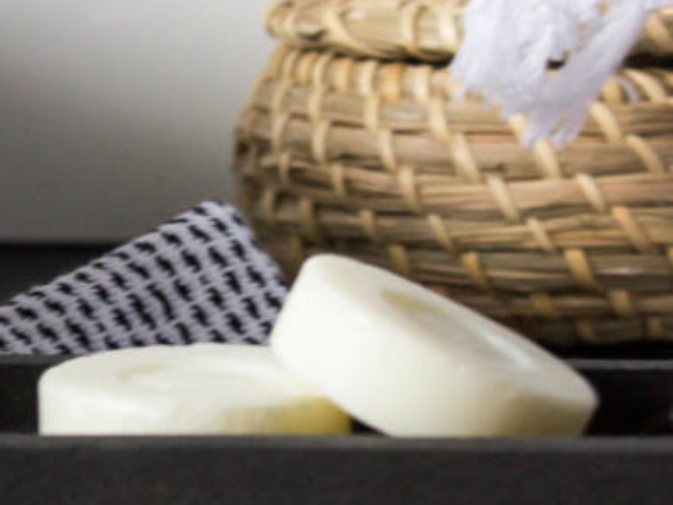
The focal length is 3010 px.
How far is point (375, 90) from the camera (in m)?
0.669
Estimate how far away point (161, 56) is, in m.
0.825
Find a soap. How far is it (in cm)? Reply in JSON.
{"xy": [422, 359], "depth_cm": 50.2}
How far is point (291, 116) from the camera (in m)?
0.689
